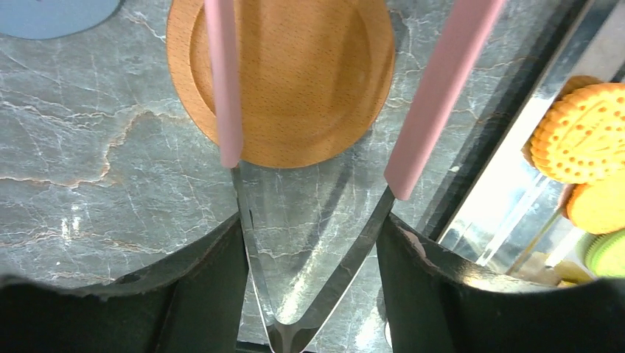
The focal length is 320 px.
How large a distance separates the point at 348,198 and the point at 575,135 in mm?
107

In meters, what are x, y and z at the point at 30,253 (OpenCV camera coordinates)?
(-0.154, 0.041, 0.169)

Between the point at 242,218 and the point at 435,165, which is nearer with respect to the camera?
the point at 242,218

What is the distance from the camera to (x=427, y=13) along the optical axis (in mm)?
126

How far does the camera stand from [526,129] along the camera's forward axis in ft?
0.461

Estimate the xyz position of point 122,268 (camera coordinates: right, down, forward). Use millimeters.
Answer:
(-110, 52, 178)

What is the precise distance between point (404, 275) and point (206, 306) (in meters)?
0.054

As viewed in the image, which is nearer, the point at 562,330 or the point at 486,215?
the point at 562,330

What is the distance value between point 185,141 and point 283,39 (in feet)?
0.210

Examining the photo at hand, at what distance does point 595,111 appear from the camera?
0.137 m

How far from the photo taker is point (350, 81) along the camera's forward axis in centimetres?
13.1

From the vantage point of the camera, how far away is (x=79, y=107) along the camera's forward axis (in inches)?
5.30

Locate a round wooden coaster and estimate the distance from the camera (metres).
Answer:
[295, 81], 0.130 metres

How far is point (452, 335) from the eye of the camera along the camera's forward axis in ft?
0.199

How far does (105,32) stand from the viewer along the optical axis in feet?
0.400

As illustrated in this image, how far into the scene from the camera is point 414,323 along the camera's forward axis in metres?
0.083

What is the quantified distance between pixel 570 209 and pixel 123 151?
0.752ft

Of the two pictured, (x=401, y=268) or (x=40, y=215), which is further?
(x=40, y=215)
